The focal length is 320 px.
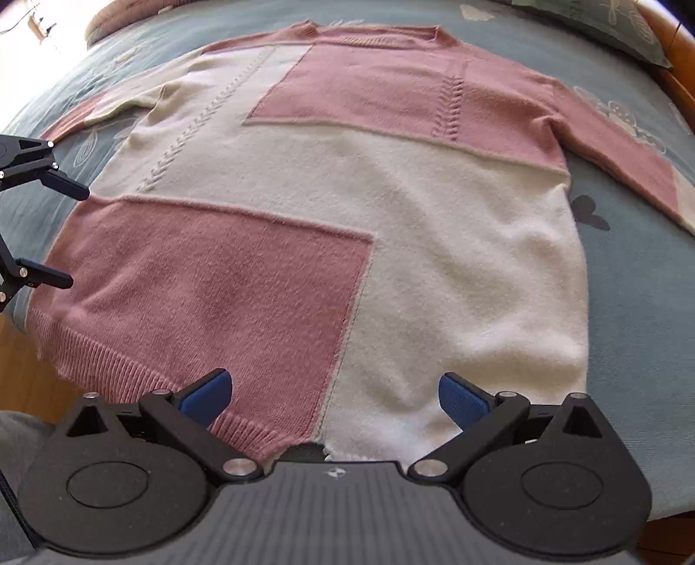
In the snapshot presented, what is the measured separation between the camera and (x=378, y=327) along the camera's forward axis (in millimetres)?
174

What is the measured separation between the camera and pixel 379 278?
185mm

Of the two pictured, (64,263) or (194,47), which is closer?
(64,263)

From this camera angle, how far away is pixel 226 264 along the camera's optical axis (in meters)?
0.20

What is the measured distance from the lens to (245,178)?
226 millimetres

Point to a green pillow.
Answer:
(608, 27)

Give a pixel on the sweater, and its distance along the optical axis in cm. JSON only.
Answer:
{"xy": [390, 217], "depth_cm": 20.0}

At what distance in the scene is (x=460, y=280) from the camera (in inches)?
7.08

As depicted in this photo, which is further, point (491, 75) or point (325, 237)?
point (491, 75)

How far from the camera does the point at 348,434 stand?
15.5cm

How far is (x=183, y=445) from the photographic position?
6.4cm

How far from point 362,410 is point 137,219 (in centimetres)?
22.2

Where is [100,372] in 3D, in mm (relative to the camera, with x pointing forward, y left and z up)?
(178, 164, -52)

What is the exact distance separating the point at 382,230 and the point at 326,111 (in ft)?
0.44

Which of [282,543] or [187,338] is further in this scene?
[187,338]

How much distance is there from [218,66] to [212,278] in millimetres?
338

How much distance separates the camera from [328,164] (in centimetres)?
22.4

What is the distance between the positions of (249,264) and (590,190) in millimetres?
281

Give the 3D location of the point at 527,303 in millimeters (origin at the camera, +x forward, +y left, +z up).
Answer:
(170, -114, -3)
